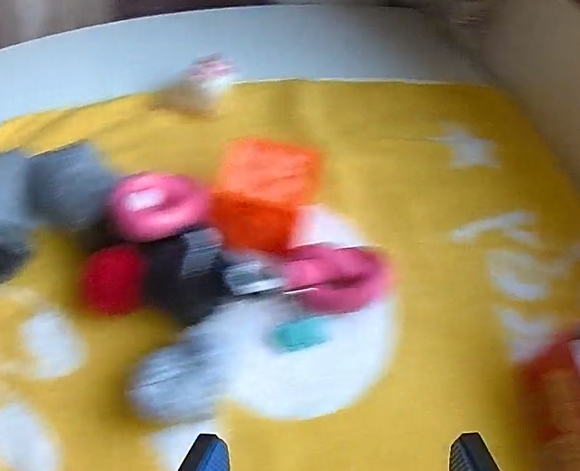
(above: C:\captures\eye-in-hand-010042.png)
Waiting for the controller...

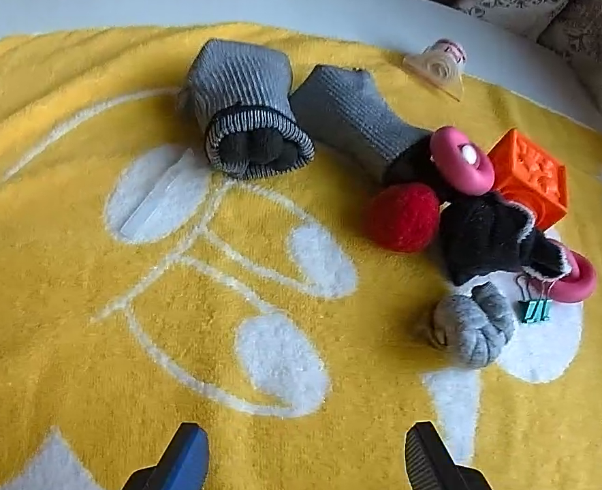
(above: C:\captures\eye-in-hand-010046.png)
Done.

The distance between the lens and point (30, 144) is 8.7 inches.
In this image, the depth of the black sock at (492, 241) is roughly 8.3 inches.
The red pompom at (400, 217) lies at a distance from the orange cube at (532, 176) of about 4.4 inches.
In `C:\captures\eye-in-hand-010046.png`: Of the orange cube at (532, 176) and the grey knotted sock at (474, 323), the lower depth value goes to the grey knotted sock.
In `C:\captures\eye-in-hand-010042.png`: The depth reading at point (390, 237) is 12.6 inches.
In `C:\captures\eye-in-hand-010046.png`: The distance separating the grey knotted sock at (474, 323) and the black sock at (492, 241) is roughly 1.9 inches.
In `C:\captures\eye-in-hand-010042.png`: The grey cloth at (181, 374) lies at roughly 8.4 inches from the camera.
